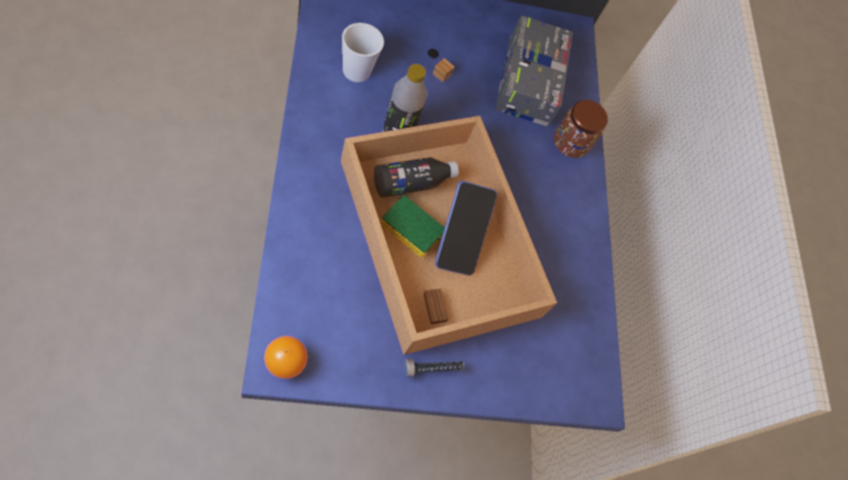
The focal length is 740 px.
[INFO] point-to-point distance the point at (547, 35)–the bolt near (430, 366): 0.73 meters.
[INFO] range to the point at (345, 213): 1.30 meters.
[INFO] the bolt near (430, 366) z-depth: 1.19 meters.
